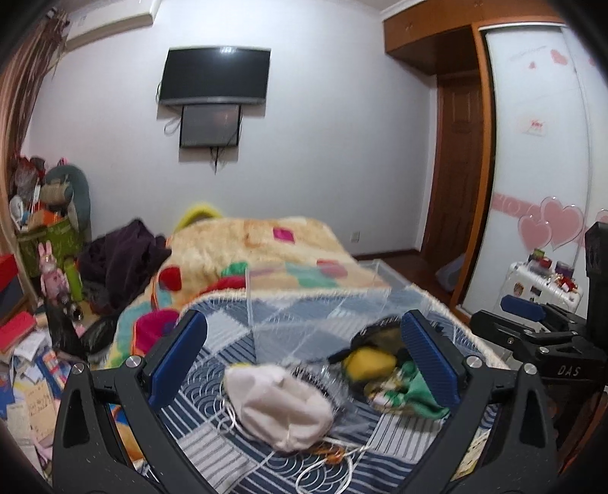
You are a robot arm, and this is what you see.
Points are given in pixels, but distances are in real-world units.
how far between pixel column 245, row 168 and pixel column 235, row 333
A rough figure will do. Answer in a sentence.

Measured point to point, pixel column 245, row 168 and pixel column 235, row 333 are 1402 mm apart.

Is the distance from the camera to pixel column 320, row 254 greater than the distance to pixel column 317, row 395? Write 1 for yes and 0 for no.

1

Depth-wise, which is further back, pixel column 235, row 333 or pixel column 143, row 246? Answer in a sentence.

Comparing how far pixel column 235, row 333 and pixel column 143, row 246 are from the camera, the farther is pixel column 143, row 246.

